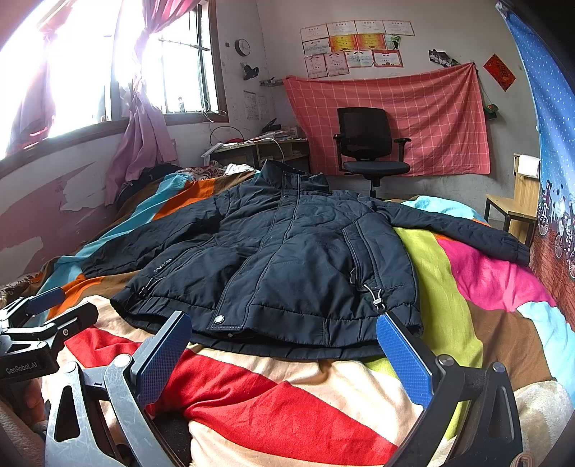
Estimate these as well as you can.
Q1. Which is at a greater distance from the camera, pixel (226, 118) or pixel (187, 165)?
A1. pixel (226, 118)

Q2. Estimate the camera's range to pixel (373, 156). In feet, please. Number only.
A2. 5.4

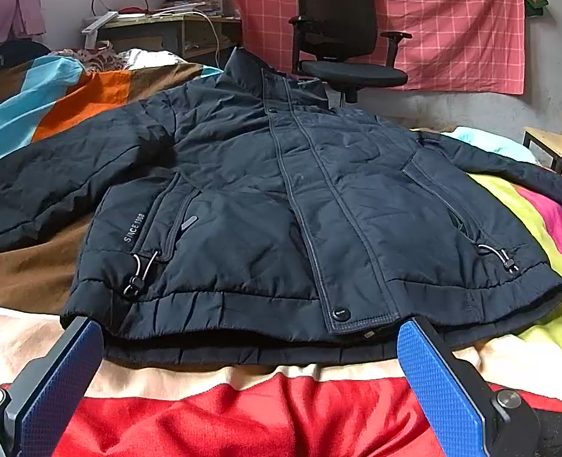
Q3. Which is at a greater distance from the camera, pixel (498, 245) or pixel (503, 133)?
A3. pixel (503, 133)

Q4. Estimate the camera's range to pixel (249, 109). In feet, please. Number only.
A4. 2.3

